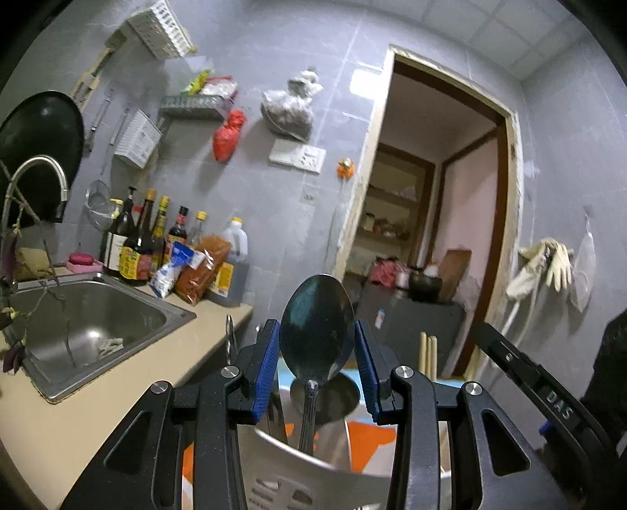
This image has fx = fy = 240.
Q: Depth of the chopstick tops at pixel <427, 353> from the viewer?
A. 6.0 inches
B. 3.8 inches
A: A.
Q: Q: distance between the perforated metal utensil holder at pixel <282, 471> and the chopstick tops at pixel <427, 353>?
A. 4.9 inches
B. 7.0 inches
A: A.
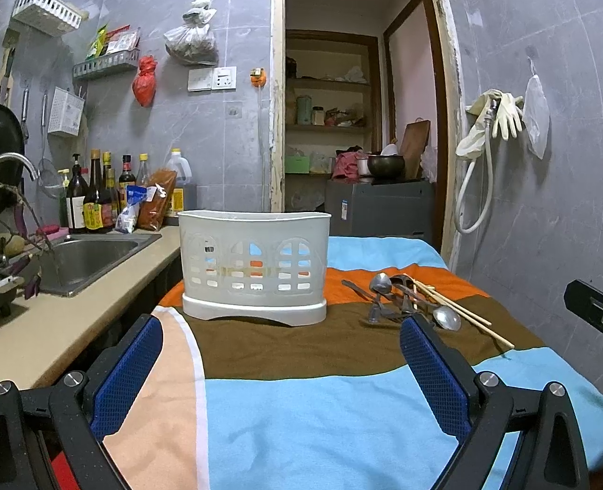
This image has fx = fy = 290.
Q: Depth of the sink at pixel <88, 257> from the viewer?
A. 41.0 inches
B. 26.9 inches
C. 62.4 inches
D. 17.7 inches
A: B.
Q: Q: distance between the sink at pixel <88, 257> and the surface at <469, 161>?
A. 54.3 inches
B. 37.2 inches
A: A.
